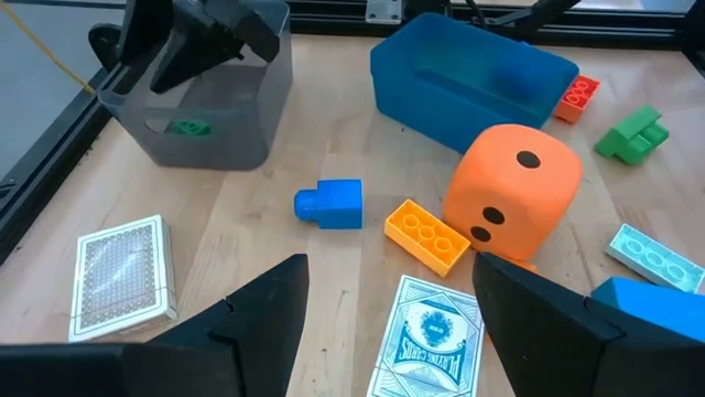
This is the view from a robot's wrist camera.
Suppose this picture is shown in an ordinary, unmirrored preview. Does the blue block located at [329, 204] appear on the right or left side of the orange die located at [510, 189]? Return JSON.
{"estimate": "left"}

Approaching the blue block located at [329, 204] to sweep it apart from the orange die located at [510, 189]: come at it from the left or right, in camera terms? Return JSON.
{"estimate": "right"}

